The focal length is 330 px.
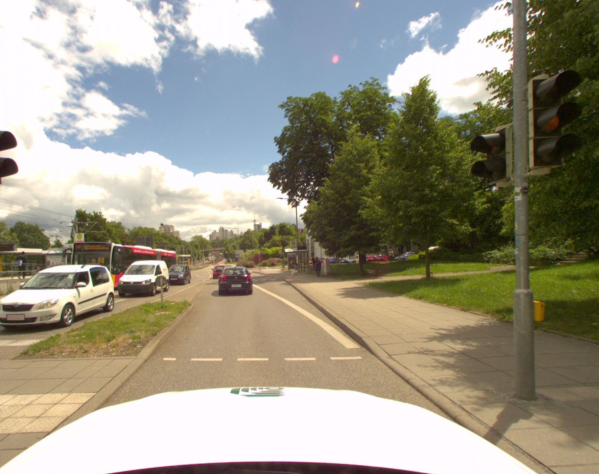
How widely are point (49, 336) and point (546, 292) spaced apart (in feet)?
39.9

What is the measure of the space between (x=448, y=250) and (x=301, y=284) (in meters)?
25.4

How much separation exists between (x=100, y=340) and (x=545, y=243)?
8063 mm

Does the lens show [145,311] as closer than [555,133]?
No

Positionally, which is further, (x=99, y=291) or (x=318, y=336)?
(x=99, y=291)

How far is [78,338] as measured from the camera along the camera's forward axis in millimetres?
5680

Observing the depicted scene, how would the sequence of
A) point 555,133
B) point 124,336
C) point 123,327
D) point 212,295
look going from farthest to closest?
point 212,295, point 123,327, point 124,336, point 555,133

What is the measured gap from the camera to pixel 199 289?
19.4 m

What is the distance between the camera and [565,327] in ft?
20.7

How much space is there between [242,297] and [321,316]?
6213mm

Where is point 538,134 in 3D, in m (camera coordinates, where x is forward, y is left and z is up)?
(3.52, -2.19, 0.92)

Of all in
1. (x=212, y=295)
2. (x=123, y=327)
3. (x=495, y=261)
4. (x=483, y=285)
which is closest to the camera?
(x=123, y=327)

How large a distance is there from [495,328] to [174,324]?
659cm

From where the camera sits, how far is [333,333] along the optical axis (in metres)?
7.12

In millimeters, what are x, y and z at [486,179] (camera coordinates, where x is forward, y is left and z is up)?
(4145, -2072, 622)

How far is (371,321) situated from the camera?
7.64m

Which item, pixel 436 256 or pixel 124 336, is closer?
pixel 124 336

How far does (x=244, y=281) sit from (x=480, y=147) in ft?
41.2

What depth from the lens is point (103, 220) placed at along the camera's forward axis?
66.8m

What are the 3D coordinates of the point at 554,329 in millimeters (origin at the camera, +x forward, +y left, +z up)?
(6287, -4346, -1629)

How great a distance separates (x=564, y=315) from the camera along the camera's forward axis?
7.09 metres

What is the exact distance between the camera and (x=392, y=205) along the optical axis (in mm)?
16244

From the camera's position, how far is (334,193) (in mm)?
24586
